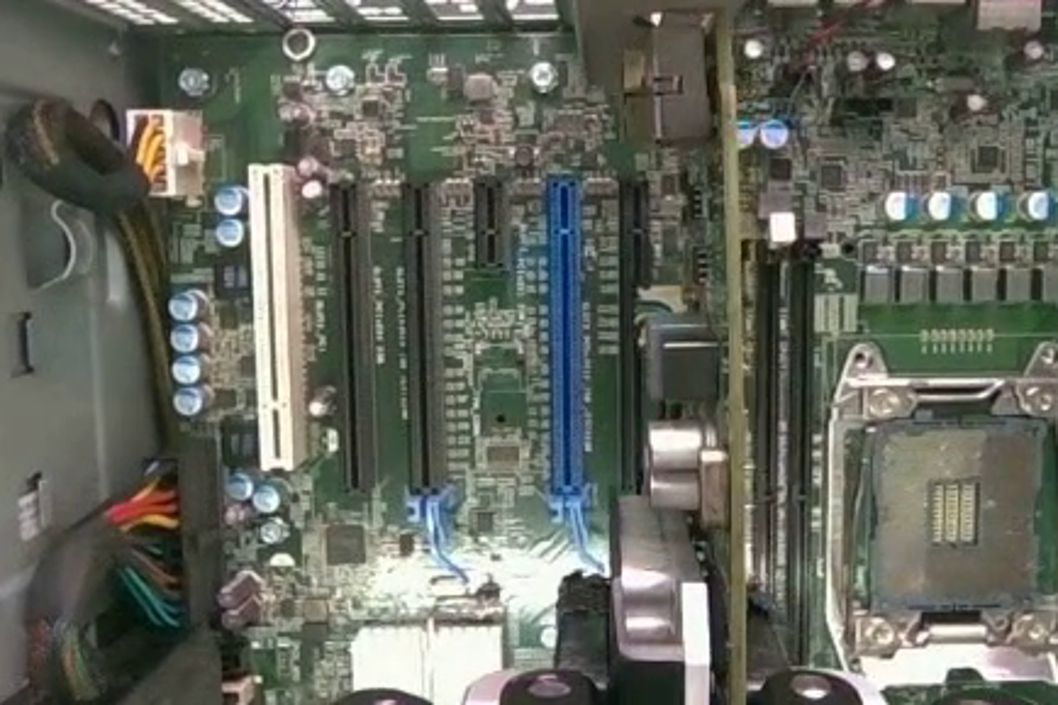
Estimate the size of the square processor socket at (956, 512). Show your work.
Real size ≈ 5.7 cm
Endpoints: (956, 420), (956, 608)
Apparent size = 608 - 420 = 188 px
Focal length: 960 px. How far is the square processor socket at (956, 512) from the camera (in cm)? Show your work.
Depth = focal length · real size / apparent size = 960 · 5.7 / 188 = 29.1 cm
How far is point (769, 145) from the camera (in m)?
0.268
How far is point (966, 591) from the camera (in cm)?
28.7
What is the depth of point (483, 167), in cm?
27.7
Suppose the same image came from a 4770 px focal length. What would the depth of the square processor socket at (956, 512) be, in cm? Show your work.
Depth = focal length · real size / apparent size = 4770 · 5.7 / 188 = 144.6 cm
